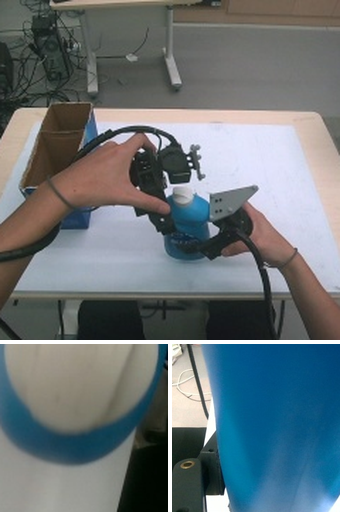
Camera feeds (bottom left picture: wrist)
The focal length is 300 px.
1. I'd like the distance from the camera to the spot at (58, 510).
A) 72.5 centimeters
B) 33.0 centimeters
B
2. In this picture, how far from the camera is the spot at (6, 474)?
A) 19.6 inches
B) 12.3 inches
B
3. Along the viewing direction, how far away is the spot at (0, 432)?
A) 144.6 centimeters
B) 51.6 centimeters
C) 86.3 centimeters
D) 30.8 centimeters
D
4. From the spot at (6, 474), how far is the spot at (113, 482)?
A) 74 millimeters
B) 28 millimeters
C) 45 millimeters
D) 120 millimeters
D
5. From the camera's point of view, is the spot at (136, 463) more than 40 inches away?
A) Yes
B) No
B
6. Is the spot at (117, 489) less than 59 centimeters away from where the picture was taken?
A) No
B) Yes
B
